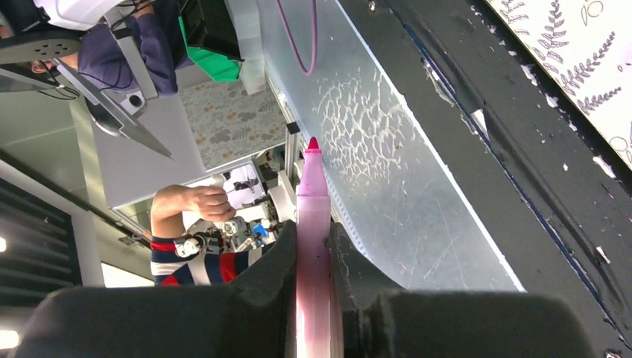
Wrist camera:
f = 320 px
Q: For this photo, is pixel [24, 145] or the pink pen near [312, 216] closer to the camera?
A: The pink pen near [312, 216]
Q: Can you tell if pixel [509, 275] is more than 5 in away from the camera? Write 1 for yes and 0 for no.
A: 1
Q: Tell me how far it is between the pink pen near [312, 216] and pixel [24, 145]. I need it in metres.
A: 3.754 m
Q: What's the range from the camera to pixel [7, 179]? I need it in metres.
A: 2.938 m
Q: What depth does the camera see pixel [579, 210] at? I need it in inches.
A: 8.2 in
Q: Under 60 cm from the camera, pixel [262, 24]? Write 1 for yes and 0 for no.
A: 0
